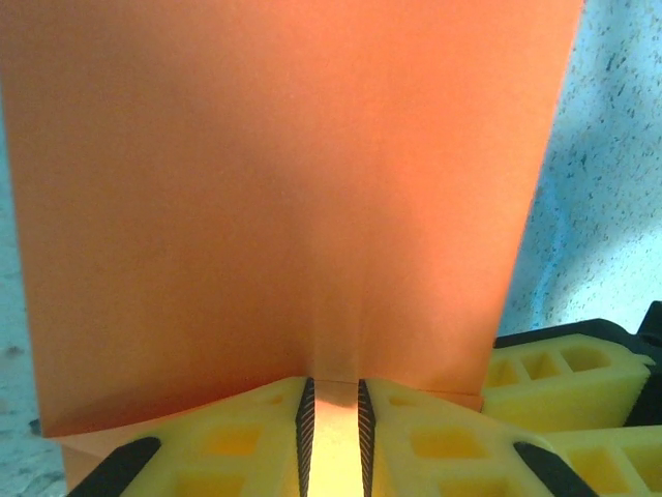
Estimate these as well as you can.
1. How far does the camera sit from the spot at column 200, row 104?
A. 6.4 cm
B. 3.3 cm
A
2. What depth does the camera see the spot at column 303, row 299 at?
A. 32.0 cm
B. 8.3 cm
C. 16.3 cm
B
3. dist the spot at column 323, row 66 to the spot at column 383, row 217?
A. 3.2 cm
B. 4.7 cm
A
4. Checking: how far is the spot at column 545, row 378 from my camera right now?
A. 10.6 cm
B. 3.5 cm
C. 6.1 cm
A
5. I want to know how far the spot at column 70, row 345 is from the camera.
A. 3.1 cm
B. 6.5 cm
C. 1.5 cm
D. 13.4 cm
B
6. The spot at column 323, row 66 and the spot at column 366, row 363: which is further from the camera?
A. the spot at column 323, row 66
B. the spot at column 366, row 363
B
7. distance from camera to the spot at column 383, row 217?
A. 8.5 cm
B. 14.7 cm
A
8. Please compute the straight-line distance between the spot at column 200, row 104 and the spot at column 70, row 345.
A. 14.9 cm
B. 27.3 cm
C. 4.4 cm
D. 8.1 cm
C
